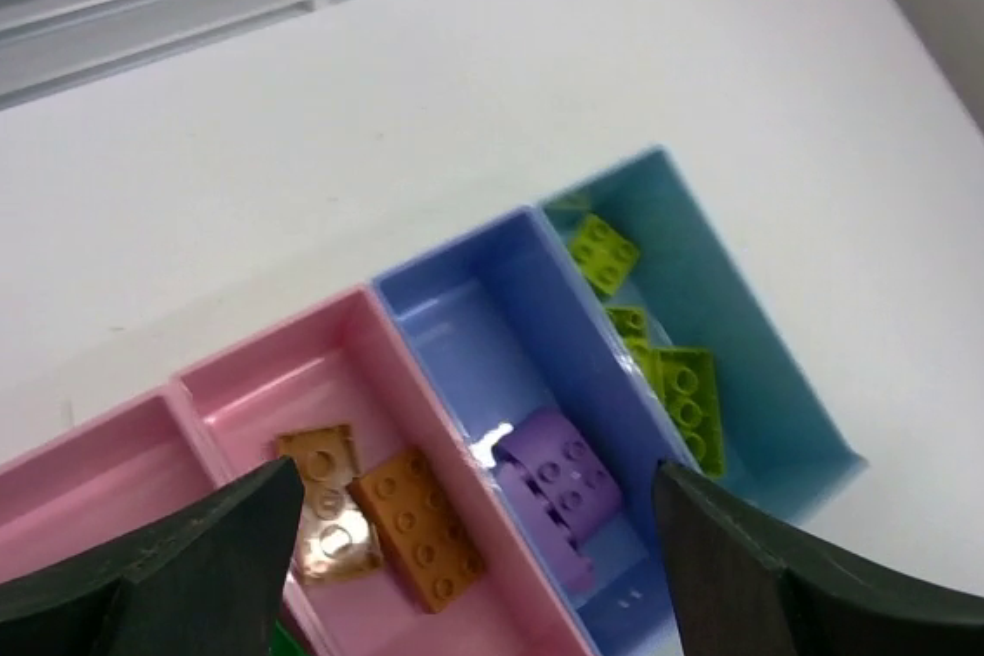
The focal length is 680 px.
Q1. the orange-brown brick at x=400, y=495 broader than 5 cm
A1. No.

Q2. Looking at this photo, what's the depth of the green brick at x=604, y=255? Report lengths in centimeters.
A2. 33.4 cm.

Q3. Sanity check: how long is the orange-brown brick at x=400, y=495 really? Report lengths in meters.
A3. 0.062 m.

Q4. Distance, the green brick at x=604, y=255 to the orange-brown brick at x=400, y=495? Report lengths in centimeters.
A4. 15.3 cm.

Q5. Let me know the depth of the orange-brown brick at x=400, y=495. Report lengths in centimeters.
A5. 27.9 cm.

